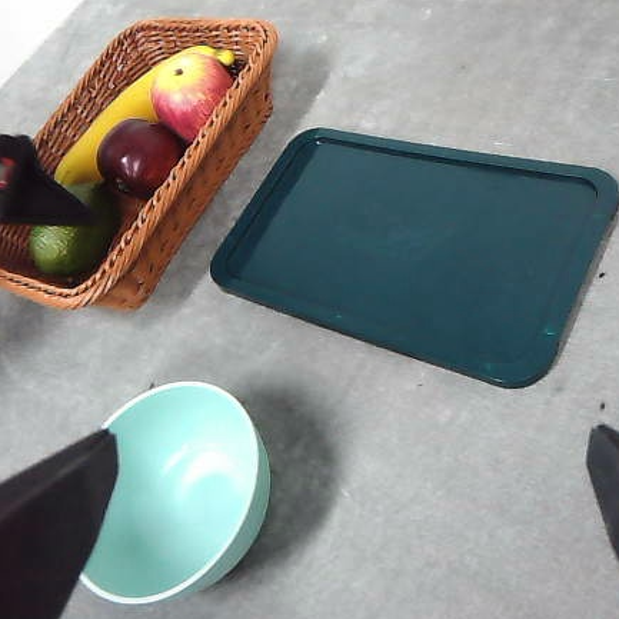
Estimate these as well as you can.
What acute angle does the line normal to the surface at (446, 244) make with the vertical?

0 deg.

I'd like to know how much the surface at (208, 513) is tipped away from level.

2 deg.

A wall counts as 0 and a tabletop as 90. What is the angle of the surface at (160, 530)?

55 deg.

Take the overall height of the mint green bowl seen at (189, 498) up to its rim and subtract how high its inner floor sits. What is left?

5.4 cm.

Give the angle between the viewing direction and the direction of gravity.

39 deg.

